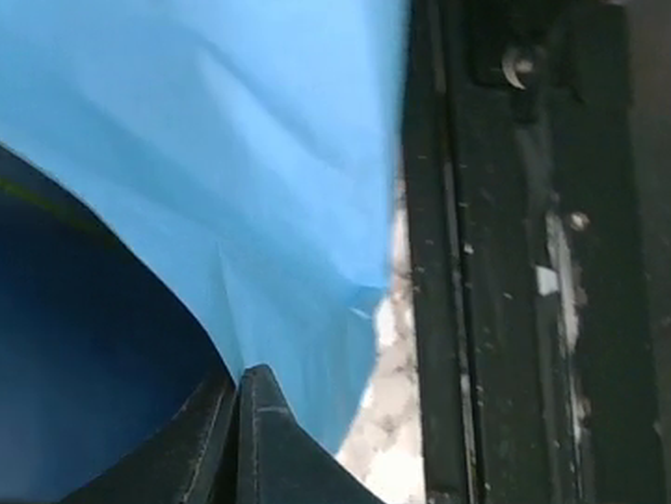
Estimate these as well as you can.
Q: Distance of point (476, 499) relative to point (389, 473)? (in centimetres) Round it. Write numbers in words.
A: Six centimetres
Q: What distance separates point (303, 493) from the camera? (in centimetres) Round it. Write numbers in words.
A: Eight centimetres
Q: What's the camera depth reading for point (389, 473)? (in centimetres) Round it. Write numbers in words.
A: Forty centimetres
